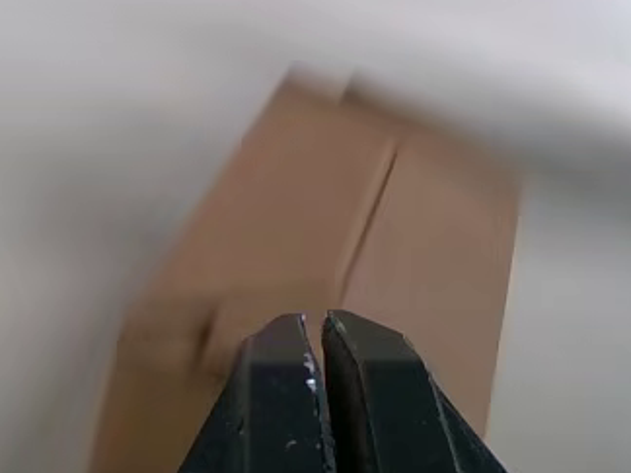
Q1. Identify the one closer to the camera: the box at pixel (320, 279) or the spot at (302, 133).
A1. the box at pixel (320, 279)

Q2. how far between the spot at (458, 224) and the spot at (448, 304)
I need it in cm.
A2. approx. 2.4 cm

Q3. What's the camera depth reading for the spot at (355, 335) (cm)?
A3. approx. 8.2 cm

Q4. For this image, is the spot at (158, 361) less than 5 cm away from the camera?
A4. no

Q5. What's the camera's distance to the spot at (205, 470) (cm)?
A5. approx. 6.5 cm

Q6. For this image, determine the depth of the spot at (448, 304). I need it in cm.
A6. approx. 14.6 cm

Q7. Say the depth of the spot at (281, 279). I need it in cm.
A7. approx. 12.7 cm

